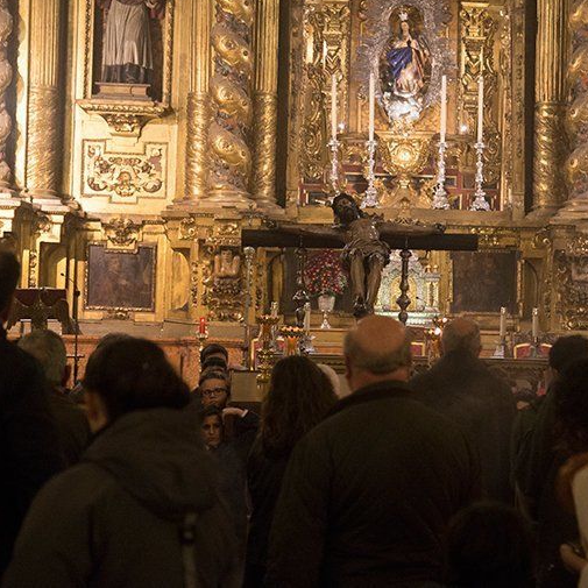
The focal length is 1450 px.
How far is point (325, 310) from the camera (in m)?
16.266
